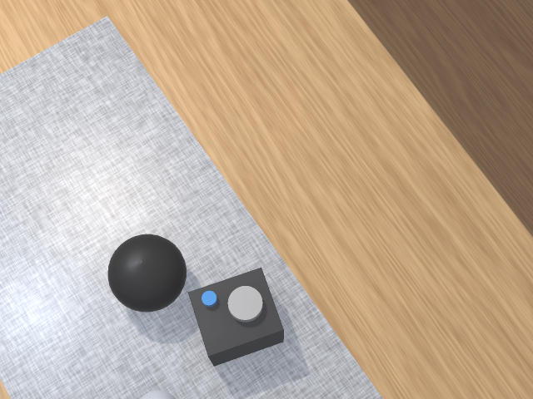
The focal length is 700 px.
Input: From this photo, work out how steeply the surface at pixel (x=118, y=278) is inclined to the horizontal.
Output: 43°
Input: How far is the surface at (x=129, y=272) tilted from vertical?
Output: 69°
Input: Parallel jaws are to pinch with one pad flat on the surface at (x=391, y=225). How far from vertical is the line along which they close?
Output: 0°
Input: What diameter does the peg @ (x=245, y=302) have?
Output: 1.2 in
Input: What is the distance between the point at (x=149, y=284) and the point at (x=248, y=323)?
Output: 3.7 in
